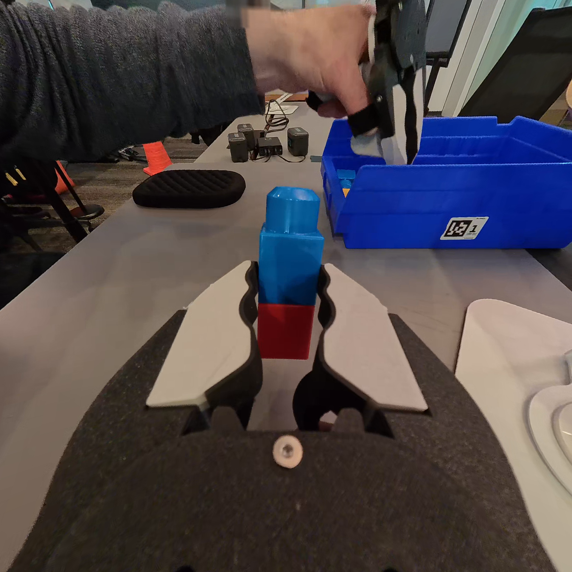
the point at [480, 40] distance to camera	334.9 cm
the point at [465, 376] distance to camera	18.1 cm
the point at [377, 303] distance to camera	9.7 cm
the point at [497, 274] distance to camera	26.4 cm
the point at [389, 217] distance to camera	26.4 cm
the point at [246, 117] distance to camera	114.1 cm
